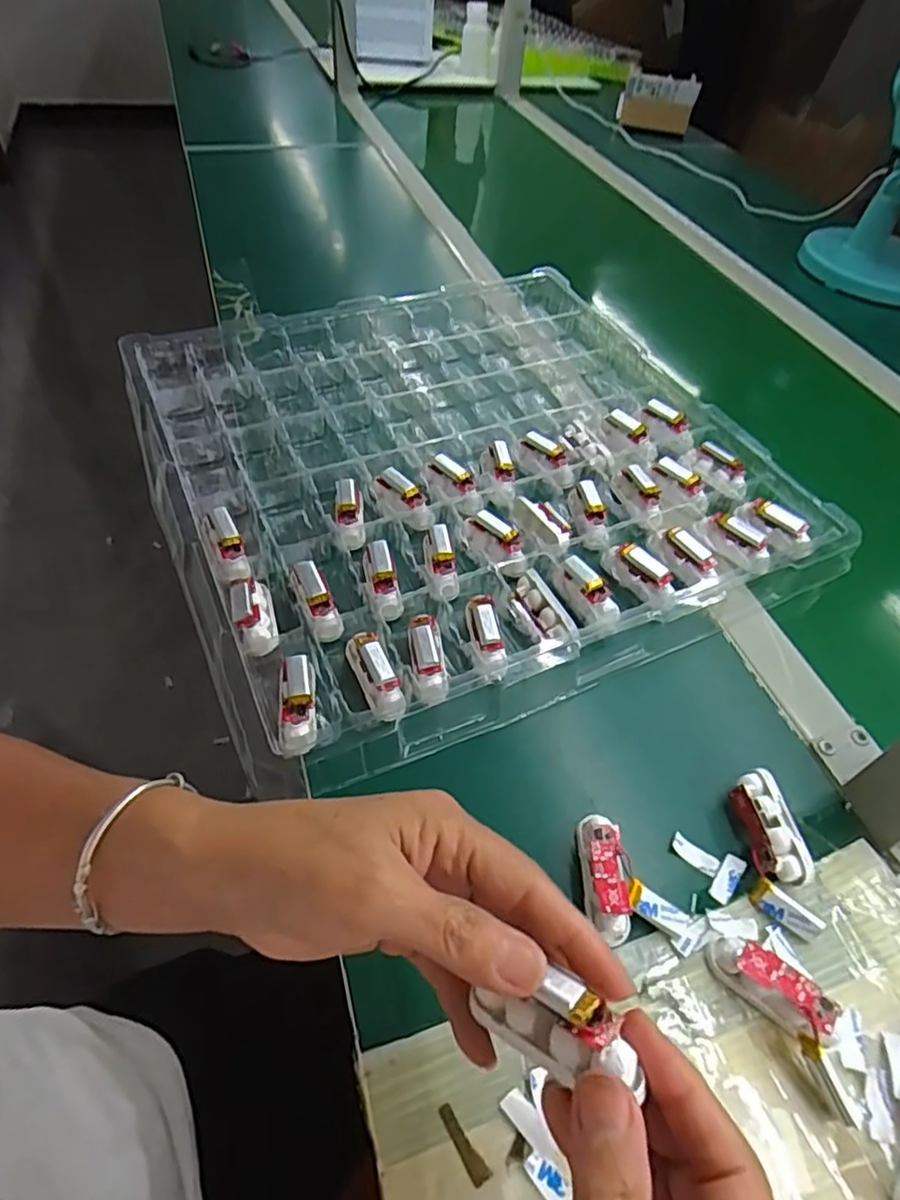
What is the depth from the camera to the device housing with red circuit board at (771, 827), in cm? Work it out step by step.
Edges: (742, 775), (794, 886)
True span across the view ≈ 6.8 cm
Span in pixels = √((794 − 742)² + (886 − 775)²) = 123 px
Focal length ≈ 640 px
Depth = focal length × true span ÷ span in pixels = 640 × 6.8 ÷ 123 = 35.4 cm
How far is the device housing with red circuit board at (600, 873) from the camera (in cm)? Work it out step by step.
Edges: (596, 814), (612, 948)
True span across the view ≈ 7.1 cm
Span in pixels = √((612 − 596)² + (948 − 814)²) = 135 px
Depth = focal length × true span ÷ span in pixels = 640 × 7.1 ÷ 135 = 33.7 cm
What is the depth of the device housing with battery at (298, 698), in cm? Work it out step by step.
Edges: (298, 654), (298, 755)
True span across the view ≈ 5.9 cm
Span in pixels = 755 − 654 = 101 px
Depth = focal length × true span ÷ span in pixels = 640 × 5.9 ÷ 101 = 37.4 cm
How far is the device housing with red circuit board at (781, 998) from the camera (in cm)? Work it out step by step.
Edges: (709, 942), (831, 1036)
True span across the view ≈ 7.3 cm
Span in pixels = √((831 − 709)² + (1036 − 942)²) = 154 px
Depth = focal length × true span ÷ span in pixels = 640 × 7.3 ÷ 154 = 30.3 cm
